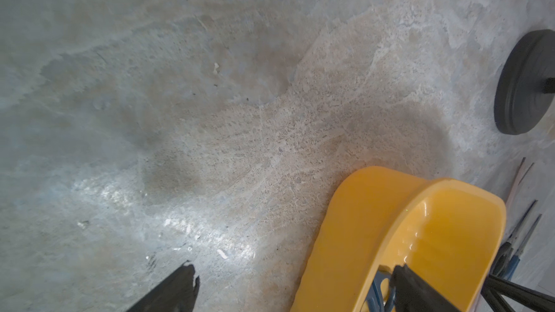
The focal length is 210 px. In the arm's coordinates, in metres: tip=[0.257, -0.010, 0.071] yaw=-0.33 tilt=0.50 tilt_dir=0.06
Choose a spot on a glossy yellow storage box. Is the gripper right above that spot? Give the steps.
Glossy yellow storage box: pixel (399, 219)
Going straight down, the gripper lands at: (256, 208)
Gap right in the image ≈ 0.065 m
Gap up in the image ≈ 0.007 m, after correcting for the viewing angle (in raw pixels, the point is below the landing spot)
Image right, in the arm's axes = (cos(yaw), sin(yaw)) = (cos(-0.33), sin(-0.33)) = (0.946, -0.324)
Image up, in the arm's axes = (-sin(yaw), cos(yaw)) = (0.324, 0.946)
Move = gap right × image right + gap up × image up = 0.065 × (0.946, -0.324) + 0.007 × (0.324, 0.946) = (0.064, -0.014) m
New position = tip + move = (0.257, -0.010) + (0.064, -0.014) = (0.321, -0.024) m
Distance to move = √(0.064² + (-0.014)²) = 0.066 m
Lined up (within 0.02 m)? 0.066 ≥ 0.02, so no
